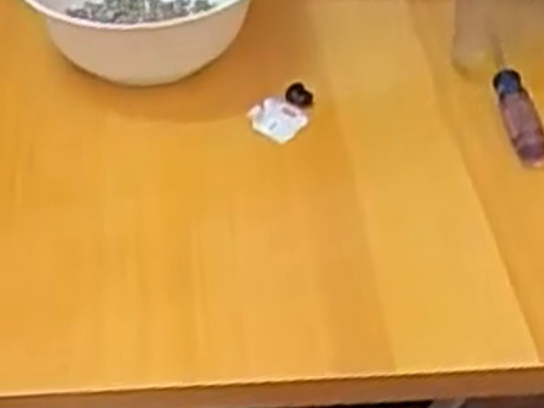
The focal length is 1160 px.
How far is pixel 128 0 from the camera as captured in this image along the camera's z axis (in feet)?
1.860

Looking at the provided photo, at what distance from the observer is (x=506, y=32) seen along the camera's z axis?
1.769ft

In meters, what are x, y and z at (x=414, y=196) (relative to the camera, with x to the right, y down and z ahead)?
(0.091, -0.005, 0.767)

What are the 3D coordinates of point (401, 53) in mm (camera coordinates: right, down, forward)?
(71, -83, 651)

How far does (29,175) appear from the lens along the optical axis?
62.1 centimetres

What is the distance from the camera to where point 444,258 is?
2.656ft

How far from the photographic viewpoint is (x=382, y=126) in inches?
28.15

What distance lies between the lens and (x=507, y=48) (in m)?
0.535

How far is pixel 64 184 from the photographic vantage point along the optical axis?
627 millimetres

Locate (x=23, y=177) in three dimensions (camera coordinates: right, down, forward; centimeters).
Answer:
(-13.6, -1.4, 62.3)

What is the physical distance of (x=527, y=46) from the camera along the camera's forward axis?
53.5cm

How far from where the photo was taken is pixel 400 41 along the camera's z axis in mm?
639
